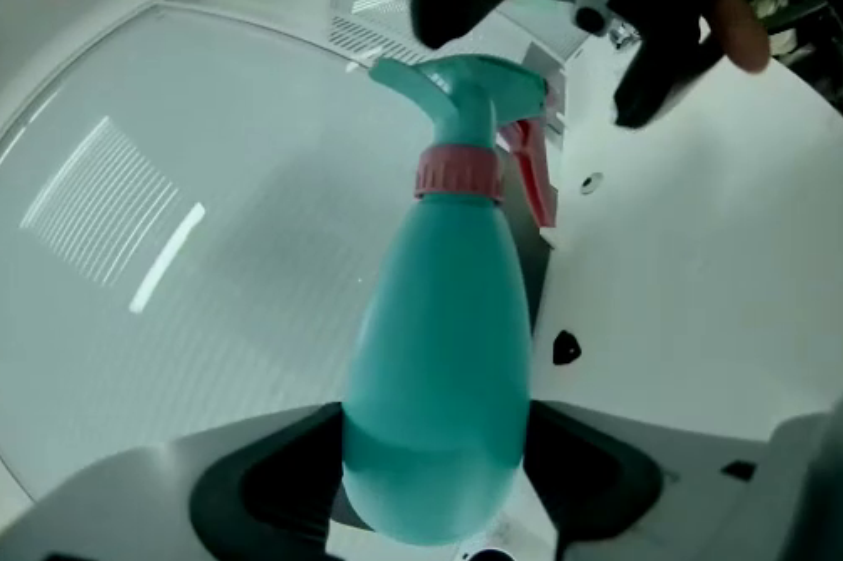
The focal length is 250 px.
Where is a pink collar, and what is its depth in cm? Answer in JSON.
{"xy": [460, 171], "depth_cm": 7.2}
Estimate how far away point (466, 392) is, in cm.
6.5
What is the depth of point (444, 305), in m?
0.07
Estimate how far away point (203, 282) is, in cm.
32.1
